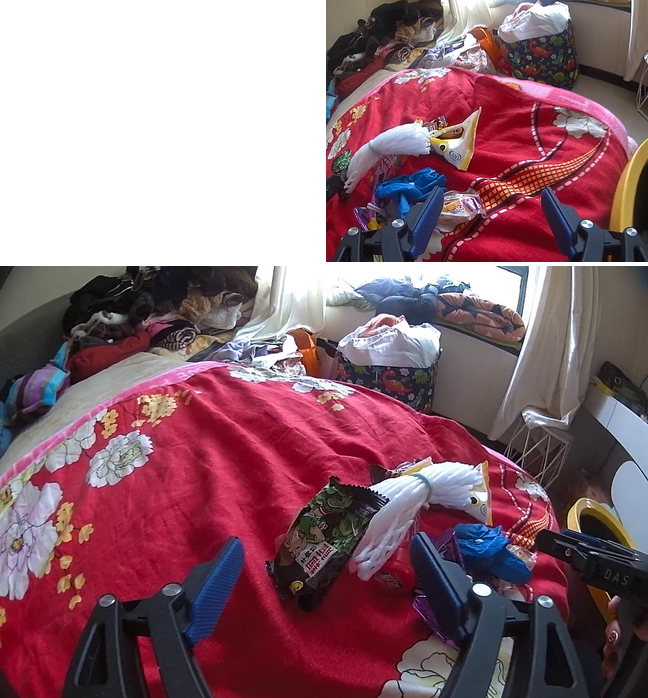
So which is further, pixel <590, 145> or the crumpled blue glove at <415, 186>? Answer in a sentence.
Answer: Ranking pixel <590, 145> and the crumpled blue glove at <415, 186> by depth, the farther comes out as pixel <590, 145>.
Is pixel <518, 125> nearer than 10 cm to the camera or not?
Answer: No
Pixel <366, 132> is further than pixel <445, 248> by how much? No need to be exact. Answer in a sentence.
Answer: The additional distance from the camera to pixel <366, 132>, beyond pixel <445, 248>, is 16 cm.
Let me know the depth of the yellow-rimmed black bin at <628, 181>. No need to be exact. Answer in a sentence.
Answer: The scene depth at the yellow-rimmed black bin at <628, 181> is 11 cm.
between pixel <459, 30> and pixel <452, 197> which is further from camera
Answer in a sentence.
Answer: Given pixel <459, 30> and pixel <452, 197>, the farther one from the lens is pixel <459, 30>.
